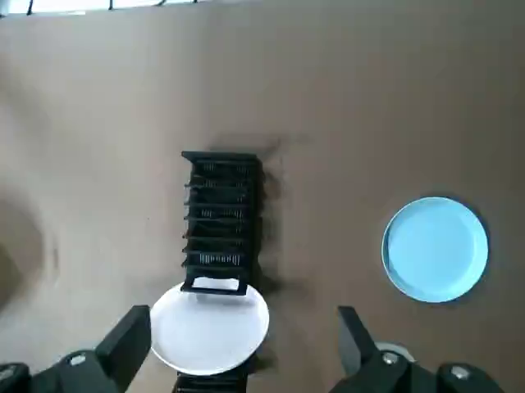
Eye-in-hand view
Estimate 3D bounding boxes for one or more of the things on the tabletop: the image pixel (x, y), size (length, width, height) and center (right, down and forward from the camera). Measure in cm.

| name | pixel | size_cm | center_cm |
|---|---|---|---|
| black dish rack | [223, 204] | [23.6, 12.7, 5.4] | [-6.8, 4.7, 55.1] |

